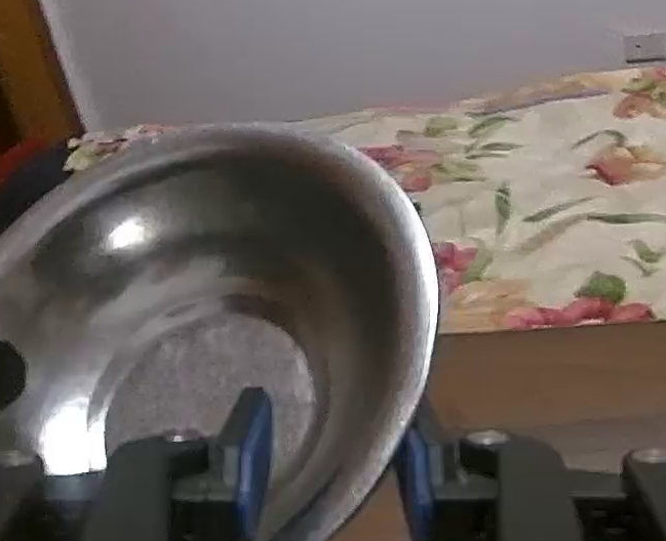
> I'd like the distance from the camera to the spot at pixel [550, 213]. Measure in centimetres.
About 104.2 cm.
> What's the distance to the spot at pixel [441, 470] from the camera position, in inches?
I'd say 4.2 in.
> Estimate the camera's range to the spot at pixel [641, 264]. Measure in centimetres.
Roughly 89.2 cm from the viewpoint.
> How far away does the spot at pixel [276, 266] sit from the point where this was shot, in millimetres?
The spot at pixel [276, 266] sits about 186 mm away.
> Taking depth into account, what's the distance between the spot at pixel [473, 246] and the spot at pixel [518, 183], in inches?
That's roughly 6.8 in.
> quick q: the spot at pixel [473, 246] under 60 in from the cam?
yes
